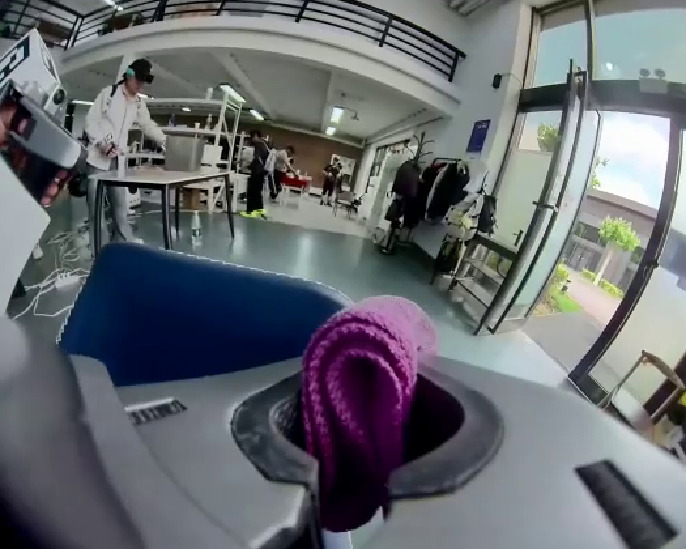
Operator: Work out whether the spot at [379, 85] or the spot at [497, 315] is the more distant one. Answer in a sentence.
Robot: Of the two, the spot at [379, 85] and the spot at [497, 315], the farther is the spot at [379, 85].
Operator: distance camera the spot at [465, 169]
Give it in feet. Answer in a sentence.
Robot: The range from the camera to the spot at [465, 169] is 6.1 feet.
Operator: Tell me how far into the scene the spot at [465, 160] sits, measured from the camera. Give it in feet. Answer in a sentence.
Robot: Seen from the camera, the spot at [465, 160] lies at a depth of 6.2 feet.
Operator: Find the distance between the spot at [464, 296] and the camera. Give it in feet. Answer in a sentence.
Robot: The depth of the spot at [464, 296] is 6.7 feet.
Operator: Find the real distance, not the image one, between the spot at [465, 169] and the spot at [497, 315]. Give it in feet. Answer in a sentence.
Robot: The Euclidean distance from the spot at [465, 169] to the spot at [497, 315] measures 5.6 feet.
Operator: What's the straight distance from the spot at [448, 170] over to the spot at [352, 276], in feet? Answer in a sentence.
Robot: The spot at [448, 170] and the spot at [352, 276] sit about 5.9 feet from each other.
Operator: Checking: how far is the spot at [352, 276] from my camera right now, in feet? Answer in a sentence.
Robot: Looking through the camera, the spot at [352, 276] is about 6.7 feet away.
